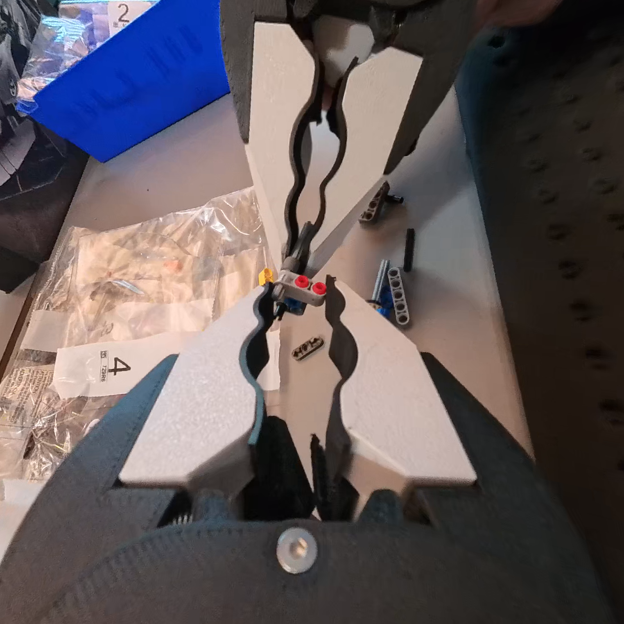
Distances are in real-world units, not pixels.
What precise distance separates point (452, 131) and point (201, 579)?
0.938 ft

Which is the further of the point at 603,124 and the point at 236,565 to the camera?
the point at 603,124

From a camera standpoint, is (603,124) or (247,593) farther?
(603,124)

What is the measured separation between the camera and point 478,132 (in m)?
0.216

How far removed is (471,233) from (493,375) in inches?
3.53

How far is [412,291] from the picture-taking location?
21.0 centimetres

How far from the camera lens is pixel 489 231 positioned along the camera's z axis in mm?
195

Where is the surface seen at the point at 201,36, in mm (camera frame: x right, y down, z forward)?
(-113, -280, 340)

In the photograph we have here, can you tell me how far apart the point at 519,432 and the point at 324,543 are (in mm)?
149

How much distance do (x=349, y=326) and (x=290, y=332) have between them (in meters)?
0.132

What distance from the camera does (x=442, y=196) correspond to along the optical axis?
22.8 centimetres

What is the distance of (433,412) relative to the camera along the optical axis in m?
0.076

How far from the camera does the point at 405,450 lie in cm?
6.7

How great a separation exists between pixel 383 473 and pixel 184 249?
25.1 cm

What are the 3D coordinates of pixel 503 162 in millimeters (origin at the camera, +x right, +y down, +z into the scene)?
(110, -86, 197)

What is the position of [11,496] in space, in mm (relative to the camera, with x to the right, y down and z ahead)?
(-126, 77, 132)

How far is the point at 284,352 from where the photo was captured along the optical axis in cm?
22.9

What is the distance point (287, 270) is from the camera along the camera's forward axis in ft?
0.500

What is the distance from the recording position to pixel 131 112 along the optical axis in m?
0.408

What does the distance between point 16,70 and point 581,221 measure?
0.643 m
